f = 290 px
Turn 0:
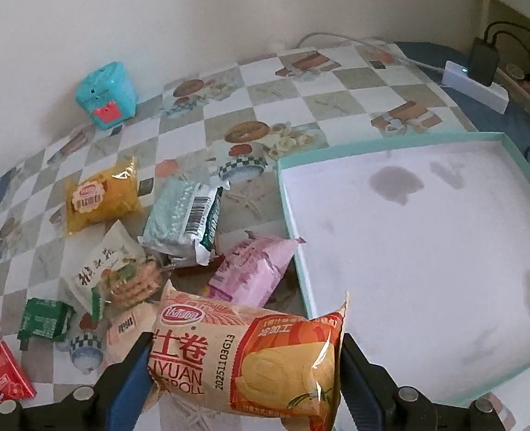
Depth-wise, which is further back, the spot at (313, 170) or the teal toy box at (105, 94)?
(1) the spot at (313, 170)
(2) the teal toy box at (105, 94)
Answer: (2) the teal toy box at (105, 94)
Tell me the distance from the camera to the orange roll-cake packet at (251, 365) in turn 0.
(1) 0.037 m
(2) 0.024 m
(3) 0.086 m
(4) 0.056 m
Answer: (3) 0.086 m
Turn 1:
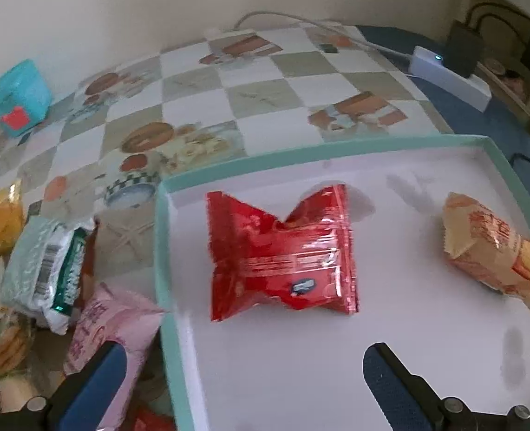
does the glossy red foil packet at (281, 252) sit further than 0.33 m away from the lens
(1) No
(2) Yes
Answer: (1) No
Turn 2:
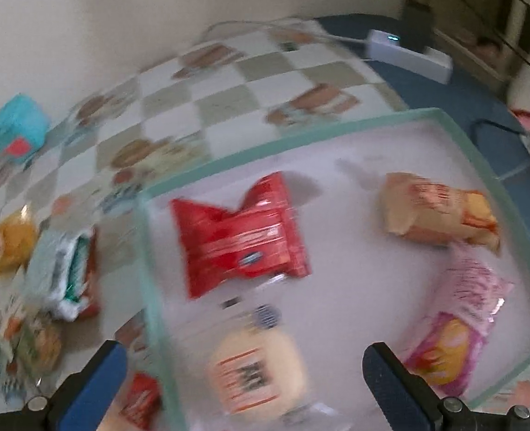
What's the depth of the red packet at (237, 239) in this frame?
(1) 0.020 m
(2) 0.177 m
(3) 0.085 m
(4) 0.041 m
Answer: (2) 0.177 m
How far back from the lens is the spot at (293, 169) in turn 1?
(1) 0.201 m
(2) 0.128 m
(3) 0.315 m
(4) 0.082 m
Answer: (1) 0.201 m
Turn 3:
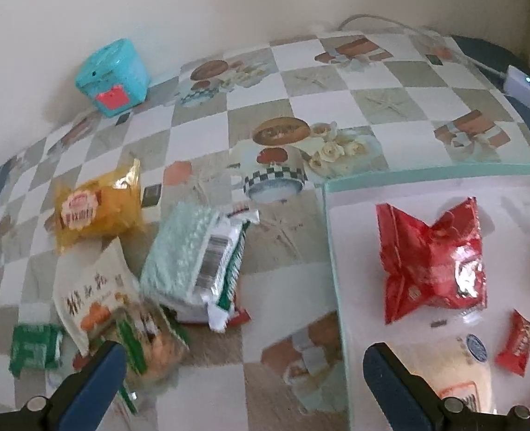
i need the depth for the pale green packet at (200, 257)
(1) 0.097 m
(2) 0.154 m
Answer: (2) 0.154 m
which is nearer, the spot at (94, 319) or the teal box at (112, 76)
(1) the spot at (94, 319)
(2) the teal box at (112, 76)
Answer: (1) the spot at (94, 319)
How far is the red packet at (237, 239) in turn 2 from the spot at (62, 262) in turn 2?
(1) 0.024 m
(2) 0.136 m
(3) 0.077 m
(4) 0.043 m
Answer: (2) 0.136 m
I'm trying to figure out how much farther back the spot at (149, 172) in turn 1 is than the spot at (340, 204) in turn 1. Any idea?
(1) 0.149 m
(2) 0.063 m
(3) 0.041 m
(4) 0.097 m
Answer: (2) 0.063 m
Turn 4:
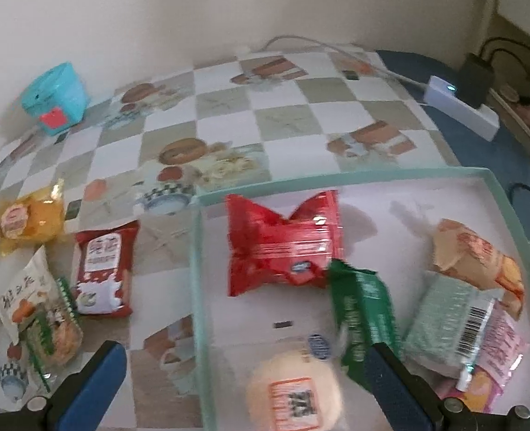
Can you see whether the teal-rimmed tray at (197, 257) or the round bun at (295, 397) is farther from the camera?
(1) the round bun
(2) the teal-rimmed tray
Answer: (2) the teal-rimmed tray
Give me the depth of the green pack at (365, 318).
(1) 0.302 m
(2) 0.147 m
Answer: (2) 0.147 m
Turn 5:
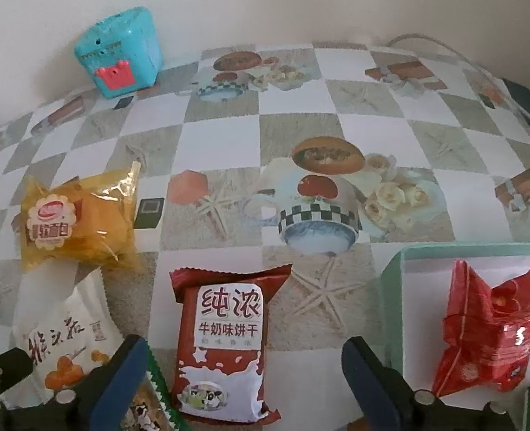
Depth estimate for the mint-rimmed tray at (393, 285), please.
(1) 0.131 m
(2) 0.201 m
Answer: (1) 0.131 m
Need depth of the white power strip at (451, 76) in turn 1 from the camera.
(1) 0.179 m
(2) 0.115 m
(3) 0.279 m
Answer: (3) 0.279 m
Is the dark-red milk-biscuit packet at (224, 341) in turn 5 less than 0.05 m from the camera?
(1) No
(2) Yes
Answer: (1) No
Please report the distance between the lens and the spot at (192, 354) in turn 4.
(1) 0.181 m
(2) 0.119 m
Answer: (1) 0.181 m
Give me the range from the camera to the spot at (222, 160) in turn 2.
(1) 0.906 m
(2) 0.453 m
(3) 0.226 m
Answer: (3) 0.226 m
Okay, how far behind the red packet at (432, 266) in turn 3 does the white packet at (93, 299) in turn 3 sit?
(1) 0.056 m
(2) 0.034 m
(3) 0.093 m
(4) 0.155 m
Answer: (1) 0.056 m
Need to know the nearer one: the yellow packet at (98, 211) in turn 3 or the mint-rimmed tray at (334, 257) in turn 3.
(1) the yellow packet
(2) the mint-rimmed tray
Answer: (2) the mint-rimmed tray
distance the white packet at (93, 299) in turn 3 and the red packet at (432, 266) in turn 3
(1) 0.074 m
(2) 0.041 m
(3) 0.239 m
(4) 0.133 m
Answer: (3) 0.239 m
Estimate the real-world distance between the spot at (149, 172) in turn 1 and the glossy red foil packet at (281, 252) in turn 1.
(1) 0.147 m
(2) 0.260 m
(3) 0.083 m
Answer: (1) 0.147 m
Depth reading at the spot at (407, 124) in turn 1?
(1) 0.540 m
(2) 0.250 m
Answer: (2) 0.250 m
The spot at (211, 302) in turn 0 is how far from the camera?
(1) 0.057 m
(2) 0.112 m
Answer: (2) 0.112 m
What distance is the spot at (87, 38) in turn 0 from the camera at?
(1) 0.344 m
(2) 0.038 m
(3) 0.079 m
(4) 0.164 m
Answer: (1) 0.344 m
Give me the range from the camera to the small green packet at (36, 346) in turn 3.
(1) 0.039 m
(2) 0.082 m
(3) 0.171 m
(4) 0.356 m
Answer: (3) 0.171 m
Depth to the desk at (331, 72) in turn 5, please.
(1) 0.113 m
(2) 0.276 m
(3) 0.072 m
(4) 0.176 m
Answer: (2) 0.276 m
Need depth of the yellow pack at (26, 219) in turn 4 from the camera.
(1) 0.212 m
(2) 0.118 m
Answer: (1) 0.212 m
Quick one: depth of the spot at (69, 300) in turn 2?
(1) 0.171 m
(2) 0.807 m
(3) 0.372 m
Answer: (1) 0.171 m
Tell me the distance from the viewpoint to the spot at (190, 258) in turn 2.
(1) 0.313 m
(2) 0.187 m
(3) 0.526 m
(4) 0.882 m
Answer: (2) 0.187 m
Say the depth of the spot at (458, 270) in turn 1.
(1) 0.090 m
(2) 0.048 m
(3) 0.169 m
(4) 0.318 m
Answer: (3) 0.169 m
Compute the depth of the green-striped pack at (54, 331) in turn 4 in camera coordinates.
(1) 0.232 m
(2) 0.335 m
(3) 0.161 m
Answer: (3) 0.161 m
